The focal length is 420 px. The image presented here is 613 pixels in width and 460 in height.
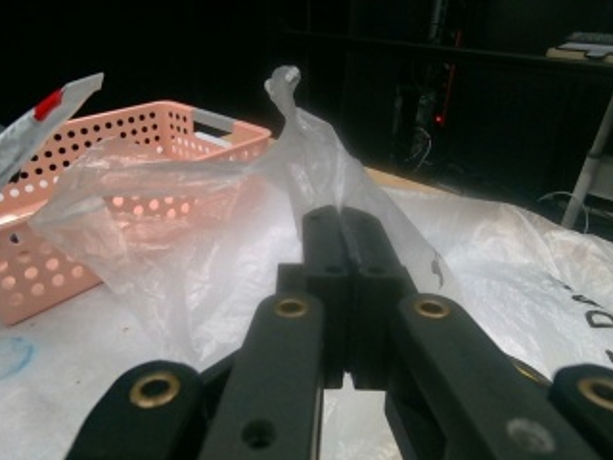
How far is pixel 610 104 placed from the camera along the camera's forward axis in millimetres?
1305

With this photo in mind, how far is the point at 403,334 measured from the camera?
69 millimetres

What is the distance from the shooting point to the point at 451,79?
1.802 m

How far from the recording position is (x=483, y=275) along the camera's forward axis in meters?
0.339

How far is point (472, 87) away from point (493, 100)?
11.5cm

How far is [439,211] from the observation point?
430mm

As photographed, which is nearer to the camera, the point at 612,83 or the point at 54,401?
the point at 54,401

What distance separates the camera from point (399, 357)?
7.4cm

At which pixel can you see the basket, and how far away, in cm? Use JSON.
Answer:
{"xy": [4, 269], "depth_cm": 28.2}

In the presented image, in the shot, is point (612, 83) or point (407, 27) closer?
point (612, 83)

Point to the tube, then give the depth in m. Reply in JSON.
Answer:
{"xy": [14, 160], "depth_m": 0.177}

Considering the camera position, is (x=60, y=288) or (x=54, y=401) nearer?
(x=54, y=401)

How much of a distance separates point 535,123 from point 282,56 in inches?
38.23

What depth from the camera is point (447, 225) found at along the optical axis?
40.5 cm

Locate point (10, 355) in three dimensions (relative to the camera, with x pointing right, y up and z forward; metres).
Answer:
(-0.200, -0.085, 0.277)

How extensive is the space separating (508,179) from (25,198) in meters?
1.697

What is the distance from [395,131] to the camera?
70.83 inches

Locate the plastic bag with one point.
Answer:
(186, 230)

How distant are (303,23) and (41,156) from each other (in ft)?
4.047

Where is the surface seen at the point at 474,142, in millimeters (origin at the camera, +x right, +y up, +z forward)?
(722, 376, 1795)
